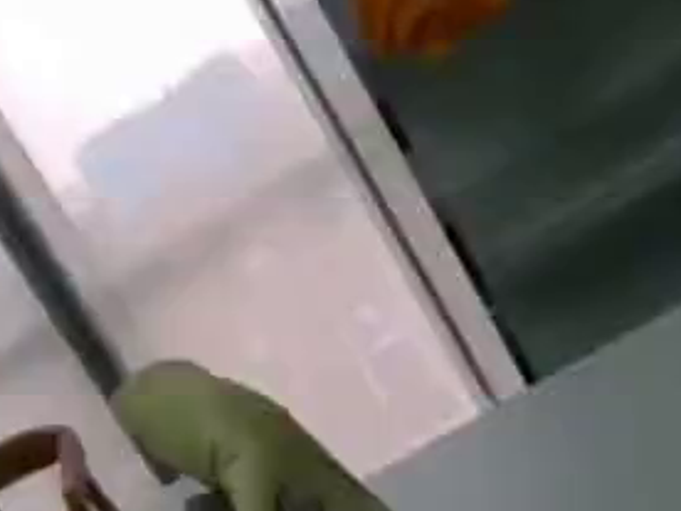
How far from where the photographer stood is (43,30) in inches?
63.75

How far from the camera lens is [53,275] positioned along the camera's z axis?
1701mm

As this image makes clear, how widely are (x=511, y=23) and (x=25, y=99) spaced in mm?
956

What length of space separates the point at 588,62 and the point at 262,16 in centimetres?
59.8

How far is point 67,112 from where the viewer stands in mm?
1651

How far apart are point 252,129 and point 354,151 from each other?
266mm

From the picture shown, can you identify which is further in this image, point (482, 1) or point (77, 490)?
point (77, 490)

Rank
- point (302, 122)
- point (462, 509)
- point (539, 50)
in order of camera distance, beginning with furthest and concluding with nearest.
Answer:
point (302, 122), point (539, 50), point (462, 509)

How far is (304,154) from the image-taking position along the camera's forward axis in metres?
1.690

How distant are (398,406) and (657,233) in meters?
0.621

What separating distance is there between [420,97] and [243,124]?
377 mm

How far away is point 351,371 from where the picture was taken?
70.50 inches

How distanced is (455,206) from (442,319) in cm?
35.2

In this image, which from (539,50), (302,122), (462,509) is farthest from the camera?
(302,122)

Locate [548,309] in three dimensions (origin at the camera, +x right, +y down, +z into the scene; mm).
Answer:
(372, 102, 1570)

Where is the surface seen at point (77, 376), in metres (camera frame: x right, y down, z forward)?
(-0.592, 0.271, 1.758)

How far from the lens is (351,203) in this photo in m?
1.719

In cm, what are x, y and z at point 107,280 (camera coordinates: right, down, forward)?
(-50.8, 5.3, 172.0)

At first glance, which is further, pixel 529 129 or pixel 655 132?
pixel 529 129

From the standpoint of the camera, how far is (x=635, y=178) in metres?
1.183

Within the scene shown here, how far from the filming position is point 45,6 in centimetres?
161.1

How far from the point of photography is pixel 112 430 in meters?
1.780

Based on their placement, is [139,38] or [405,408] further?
[405,408]
